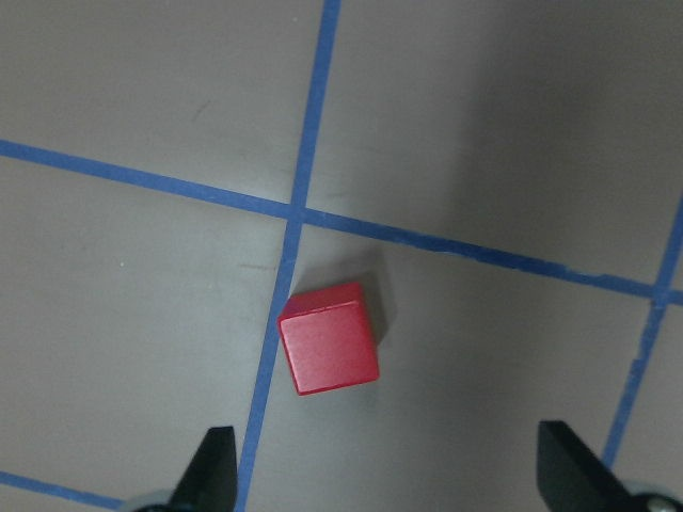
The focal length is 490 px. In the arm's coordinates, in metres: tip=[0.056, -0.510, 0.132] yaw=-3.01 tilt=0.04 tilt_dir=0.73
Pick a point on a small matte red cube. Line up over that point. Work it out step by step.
Small matte red cube: pixel (323, 324)
Going straight down, the gripper lands at: (374, 310)
Gap right in the picture ~ -0.029 m
Gap up in the picture ~ 0.005 m (measured in the arm's xy plane; from this camera angle, the point appears below the landing spot)
Picture right, in the arm's axes = (cos(yaw), sin(yaw)) = (cos(-3.01), sin(-3.01)) = (-0.991, -0.131)
Picture up, in the arm's axes = (-sin(yaw), cos(yaw)) = (0.131, -0.991)
Move = gap right * picture right + gap up * picture up = -0.029 * (-0.991, -0.131) + 0.005 * (0.131, -0.991) = (0.029, -0.001) m
Goal = tip + move = (0.056, -0.510) + (0.029, -0.001) = (0.085, -0.511) m
Length of the move = sqrt(0.029**2 + (-0.001)**2) = 0.029 m
Lined up before moving (within 0.02 m)? 0.029 >= 0.02, so no
